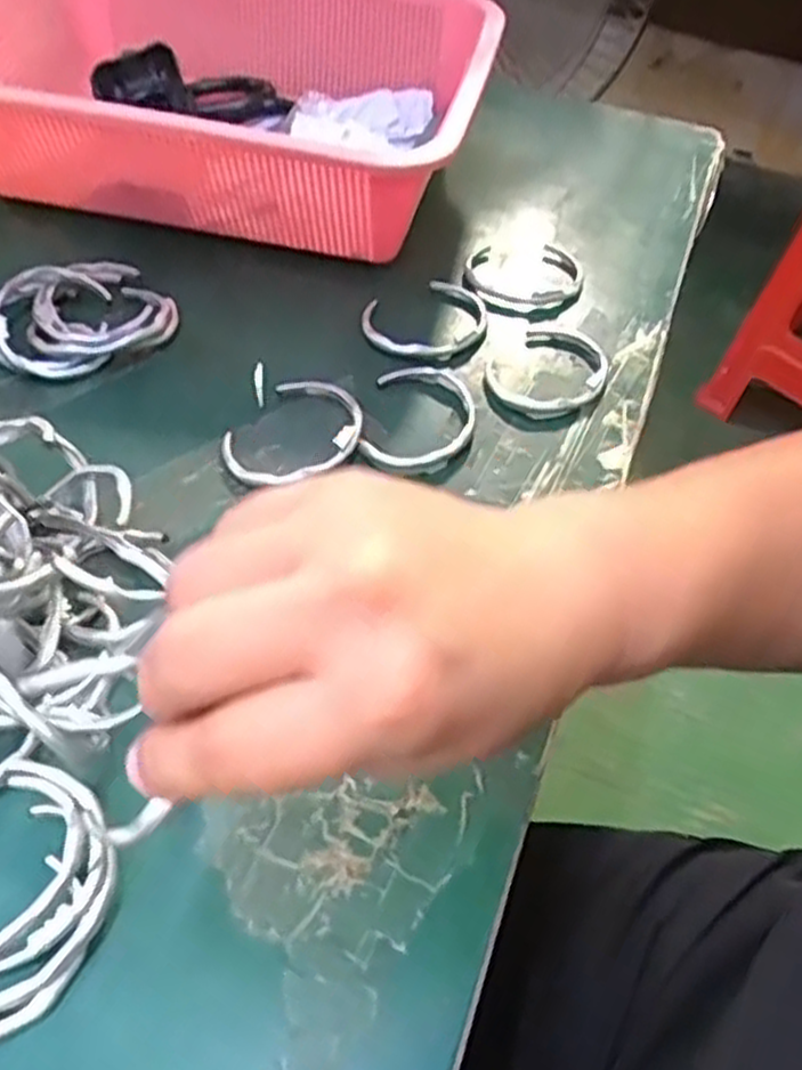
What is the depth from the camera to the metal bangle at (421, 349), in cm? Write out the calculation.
Opposite edges: (360, 321), (487, 321)
True size across the line of sight ≈ 6.7 cm
Size in the image = 487 − 360 = 127 px
Focal length ≈ 870 px
Depth = focal length × true size / size in the image = 870 × 6.7 / 127 = 45.9 cm
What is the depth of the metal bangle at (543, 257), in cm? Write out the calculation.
Opposite edges: (462, 282), (583, 279)
True size across the line of sight ≈ 6.8 cm
Size in the image = √((583 − 462)² + (282 − 279)²) = 121 px
Depth = focal length × true size / size in the image = 870 × 6.8 / 121 = 48.9 cm
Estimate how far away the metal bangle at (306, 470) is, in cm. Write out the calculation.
Opposite edges: (220, 456), (362, 409)
True size across the line of sight ≈ 6.8 cm
Size in the image = √((362 − 220)² + (456 − 409)²) = 150 px
Depth = focal length × true size / size in the image = 870 × 6.8 / 150 = 39.4 cm
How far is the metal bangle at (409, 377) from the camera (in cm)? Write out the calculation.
Opposite edges: (360, 440), (472, 440)
True size across the line of sight ≈ 5.3 cm
Size in the image = 472 − 360 = 112 px
Depth = focal length × true size / size in the image = 870 × 5.3 / 112 = 41.2 cm
